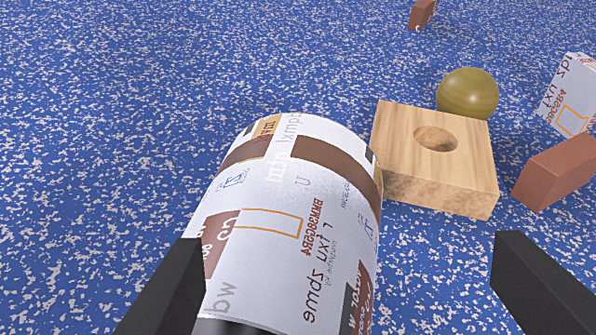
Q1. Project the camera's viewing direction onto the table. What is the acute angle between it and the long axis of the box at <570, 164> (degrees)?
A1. 51

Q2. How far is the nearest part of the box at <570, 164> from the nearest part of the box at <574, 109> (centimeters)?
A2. 3.8

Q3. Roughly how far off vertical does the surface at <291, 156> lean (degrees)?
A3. 85

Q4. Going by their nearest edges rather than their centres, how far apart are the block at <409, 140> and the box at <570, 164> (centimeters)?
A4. 1.6

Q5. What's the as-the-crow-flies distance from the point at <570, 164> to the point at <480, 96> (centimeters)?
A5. 7.3

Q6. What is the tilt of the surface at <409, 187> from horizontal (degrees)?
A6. 90

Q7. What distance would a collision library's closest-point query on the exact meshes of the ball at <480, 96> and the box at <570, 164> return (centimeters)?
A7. 5.0

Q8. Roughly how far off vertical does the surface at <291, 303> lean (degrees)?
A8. 75

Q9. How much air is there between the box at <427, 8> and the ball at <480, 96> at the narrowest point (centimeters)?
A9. 14.8

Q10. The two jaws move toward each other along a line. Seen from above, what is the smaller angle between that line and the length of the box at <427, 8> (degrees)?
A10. 60

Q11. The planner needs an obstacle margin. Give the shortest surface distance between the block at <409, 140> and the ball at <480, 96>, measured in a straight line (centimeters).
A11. 0.5

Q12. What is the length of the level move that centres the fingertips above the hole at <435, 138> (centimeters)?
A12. 18.0

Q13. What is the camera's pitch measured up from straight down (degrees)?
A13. 51

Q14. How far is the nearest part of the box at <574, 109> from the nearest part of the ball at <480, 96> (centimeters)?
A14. 5.2

